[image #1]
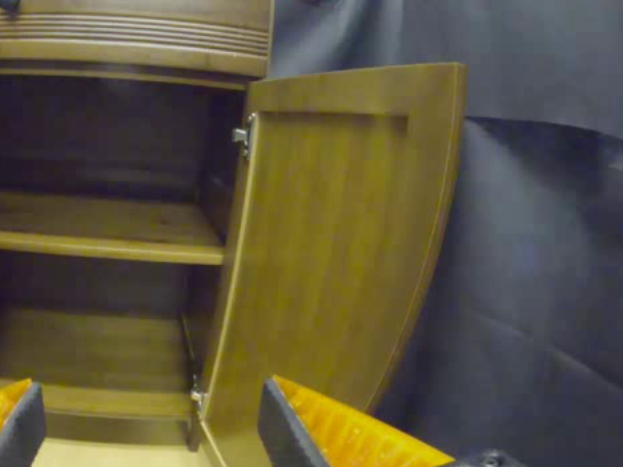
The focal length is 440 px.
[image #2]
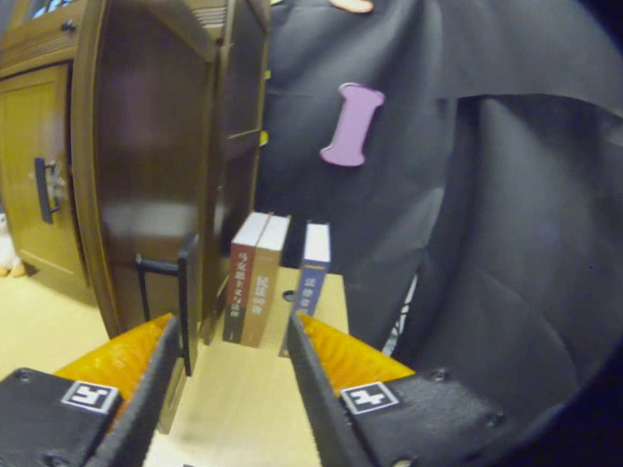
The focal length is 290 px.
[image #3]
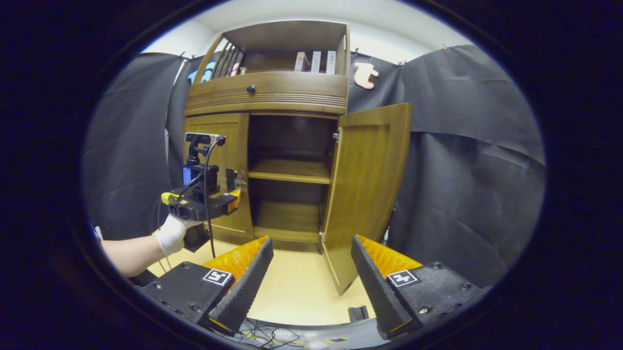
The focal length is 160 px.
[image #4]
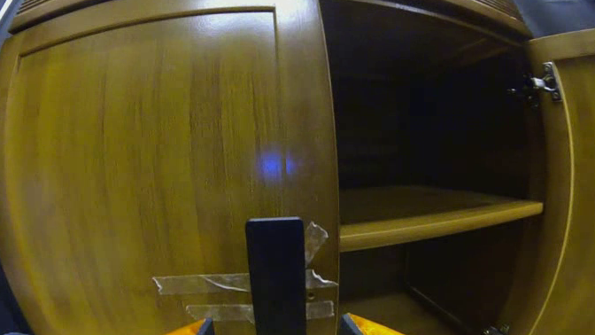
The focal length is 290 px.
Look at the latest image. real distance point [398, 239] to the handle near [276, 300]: 9.6 cm.
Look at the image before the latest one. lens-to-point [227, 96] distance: 36.5 cm.
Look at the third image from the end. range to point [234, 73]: 34.4 cm.
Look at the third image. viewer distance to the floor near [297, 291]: 38.7 cm.
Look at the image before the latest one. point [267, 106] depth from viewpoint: 38.9 cm.
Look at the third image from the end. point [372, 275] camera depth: 106.1 cm.
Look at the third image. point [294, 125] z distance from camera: 72.7 cm.
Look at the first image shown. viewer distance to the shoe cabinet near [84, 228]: 46.1 cm.
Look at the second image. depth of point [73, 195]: 37.6 cm.
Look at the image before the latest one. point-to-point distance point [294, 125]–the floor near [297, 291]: 81.3 cm.
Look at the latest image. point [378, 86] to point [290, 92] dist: 42.0 cm.
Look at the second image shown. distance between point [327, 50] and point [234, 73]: 56.5 cm.
